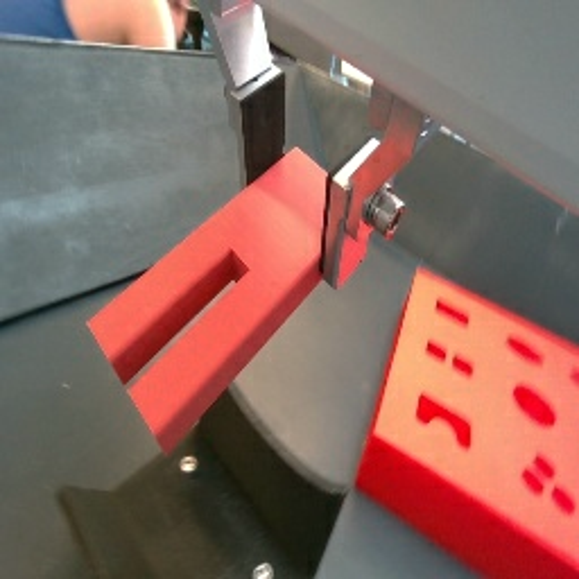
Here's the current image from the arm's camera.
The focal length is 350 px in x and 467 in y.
depth of point (372, 297):
466 mm.
point (193, 351) z distance from camera:
107 mm.
distance from camera to point (268, 75):
129 mm.
point (464, 179) range from camera:
515 mm.
point (161, 204) to point (191, 349) dist:
347 mm.
farther one between point (191, 349) and point (161, 204):
Point (161, 204).
point (236, 87) depth value:
125 mm.
line length point (464, 179) to point (372, 297):
203 mm.
